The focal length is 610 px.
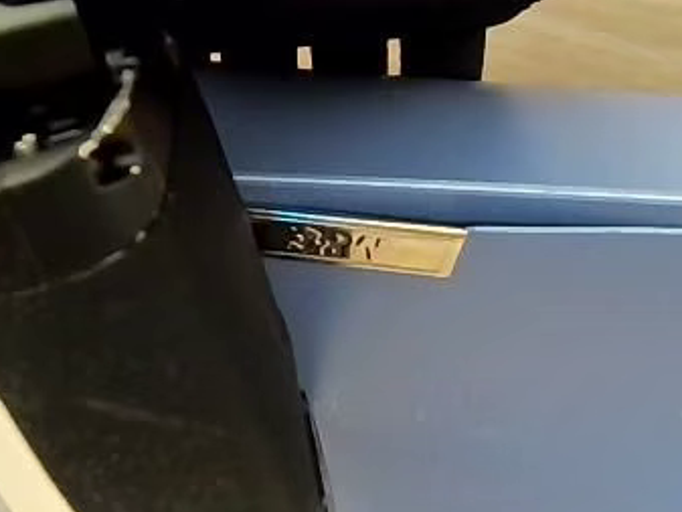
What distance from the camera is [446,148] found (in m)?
0.076

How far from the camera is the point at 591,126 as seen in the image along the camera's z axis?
0.080 metres

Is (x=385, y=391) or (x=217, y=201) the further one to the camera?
(x=385, y=391)

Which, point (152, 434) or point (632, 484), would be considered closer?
point (152, 434)

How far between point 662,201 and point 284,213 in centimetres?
4.7

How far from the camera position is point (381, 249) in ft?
0.254

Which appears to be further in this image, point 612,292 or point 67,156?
point 612,292

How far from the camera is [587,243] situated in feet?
0.270

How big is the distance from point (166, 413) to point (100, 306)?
0.017 m

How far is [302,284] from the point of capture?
3.25 inches

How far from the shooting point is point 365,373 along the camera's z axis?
0.314 feet

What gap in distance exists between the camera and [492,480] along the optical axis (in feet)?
0.390

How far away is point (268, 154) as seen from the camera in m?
0.074

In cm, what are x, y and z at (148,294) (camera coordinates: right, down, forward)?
(-1.9, 0.4, 6.0)

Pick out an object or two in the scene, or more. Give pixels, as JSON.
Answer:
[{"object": "blue folder", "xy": [606, 397]}]

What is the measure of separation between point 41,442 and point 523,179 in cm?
6.5

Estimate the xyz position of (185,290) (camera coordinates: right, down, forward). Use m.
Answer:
(-0.016, 0.004, 0.062)

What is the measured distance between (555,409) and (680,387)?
17 millimetres
